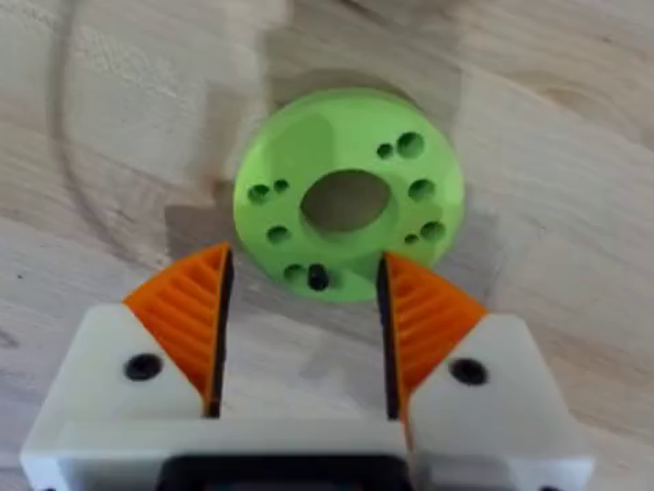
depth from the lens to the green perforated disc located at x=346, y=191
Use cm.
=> Around 20.9 centimetres.
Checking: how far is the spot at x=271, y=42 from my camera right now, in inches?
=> Approximately 7.1 inches.
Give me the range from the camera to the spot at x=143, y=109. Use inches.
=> The spot at x=143, y=109 sits about 7.4 inches away.
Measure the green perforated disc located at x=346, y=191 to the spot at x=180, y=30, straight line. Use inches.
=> ~3.5 inches
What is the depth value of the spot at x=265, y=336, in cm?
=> The camera is 24.9 centimetres from the spot at x=265, y=336.
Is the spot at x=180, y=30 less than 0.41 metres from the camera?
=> yes
